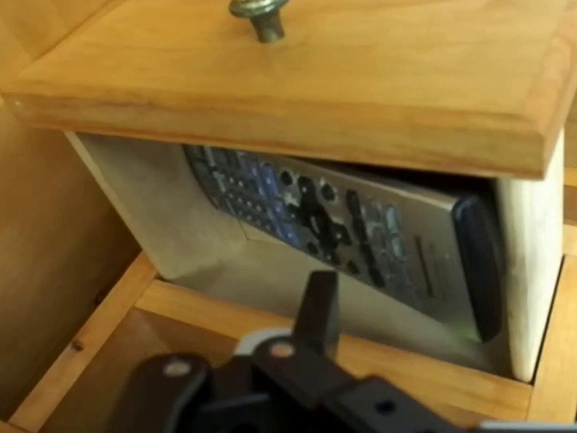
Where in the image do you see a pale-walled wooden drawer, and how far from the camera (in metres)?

(313, 66), 0.187 metres

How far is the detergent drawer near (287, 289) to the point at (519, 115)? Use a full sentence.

I can't find the detergent drawer in this picture.

